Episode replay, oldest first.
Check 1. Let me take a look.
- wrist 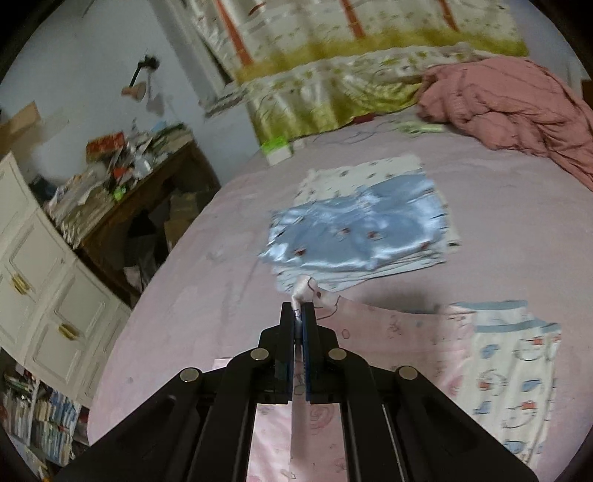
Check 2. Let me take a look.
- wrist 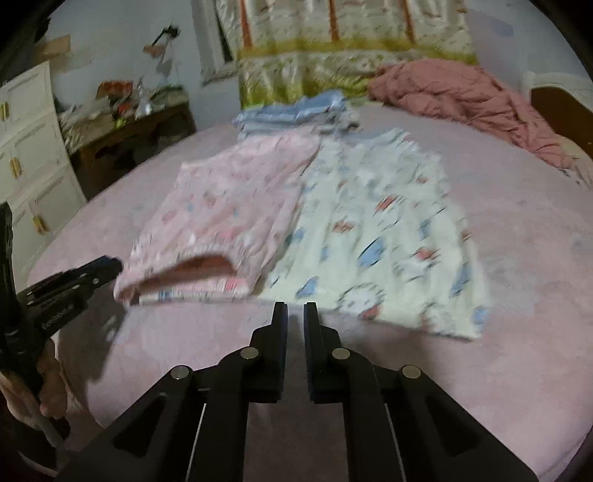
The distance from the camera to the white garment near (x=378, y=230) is 18.3 centimeters.
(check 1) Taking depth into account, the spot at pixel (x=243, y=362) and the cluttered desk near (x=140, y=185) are 113.4 centimeters apart.
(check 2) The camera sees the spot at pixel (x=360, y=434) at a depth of 4.2 centimeters.
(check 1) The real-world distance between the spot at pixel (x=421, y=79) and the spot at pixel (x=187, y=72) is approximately 118.1 centimeters.
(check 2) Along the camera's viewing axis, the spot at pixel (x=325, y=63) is 94.5 centimeters out.
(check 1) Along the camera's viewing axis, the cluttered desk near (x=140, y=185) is 87.1 centimeters out.
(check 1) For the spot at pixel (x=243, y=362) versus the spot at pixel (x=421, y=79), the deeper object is the spot at pixel (x=421, y=79).
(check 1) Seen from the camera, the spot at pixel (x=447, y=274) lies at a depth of 28.8 centimeters.
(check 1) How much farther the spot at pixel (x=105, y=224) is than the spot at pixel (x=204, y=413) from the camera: 68.5 centimeters.
